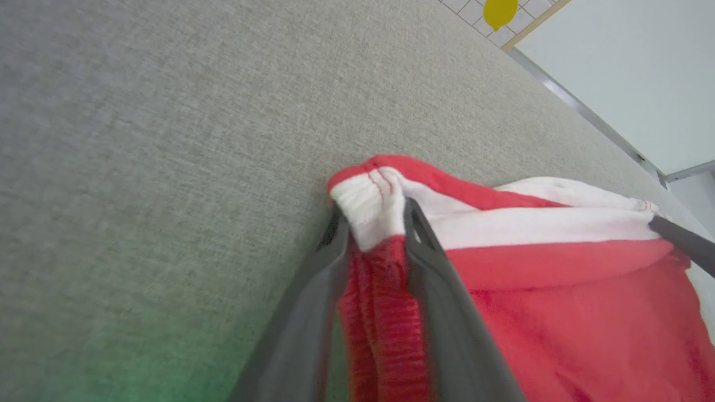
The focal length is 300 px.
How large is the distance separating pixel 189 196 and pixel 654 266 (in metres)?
0.278

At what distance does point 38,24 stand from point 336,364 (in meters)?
0.136

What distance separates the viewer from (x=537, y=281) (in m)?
0.137

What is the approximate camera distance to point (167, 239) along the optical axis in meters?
0.083

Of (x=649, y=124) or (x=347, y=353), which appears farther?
(x=649, y=124)

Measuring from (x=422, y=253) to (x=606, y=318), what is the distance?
0.150 meters

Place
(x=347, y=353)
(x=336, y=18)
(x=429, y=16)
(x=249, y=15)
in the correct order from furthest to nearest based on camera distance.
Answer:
(x=429, y=16)
(x=336, y=18)
(x=249, y=15)
(x=347, y=353)

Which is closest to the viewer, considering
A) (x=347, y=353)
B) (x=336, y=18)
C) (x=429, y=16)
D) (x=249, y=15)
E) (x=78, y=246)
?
(x=78, y=246)

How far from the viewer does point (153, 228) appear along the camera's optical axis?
0.268 ft

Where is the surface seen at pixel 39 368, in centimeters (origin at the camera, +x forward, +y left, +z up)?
(6.4, 7.0, -3.7)

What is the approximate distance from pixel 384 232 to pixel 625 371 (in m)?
0.164

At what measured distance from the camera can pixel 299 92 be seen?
0.383ft

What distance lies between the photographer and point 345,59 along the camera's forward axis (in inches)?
5.28

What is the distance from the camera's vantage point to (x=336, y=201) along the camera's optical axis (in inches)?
4.00

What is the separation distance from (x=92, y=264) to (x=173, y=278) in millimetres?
18

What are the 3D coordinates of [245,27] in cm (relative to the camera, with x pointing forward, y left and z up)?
(11.4, 4.4, 6.8)

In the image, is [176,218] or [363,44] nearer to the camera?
[176,218]

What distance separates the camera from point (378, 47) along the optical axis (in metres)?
0.149

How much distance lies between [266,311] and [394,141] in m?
0.085

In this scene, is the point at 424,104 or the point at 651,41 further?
the point at 651,41

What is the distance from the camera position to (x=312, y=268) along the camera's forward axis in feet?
0.247

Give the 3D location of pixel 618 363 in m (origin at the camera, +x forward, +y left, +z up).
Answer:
(0.151, -0.135, -0.084)

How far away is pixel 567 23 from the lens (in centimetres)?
78.5
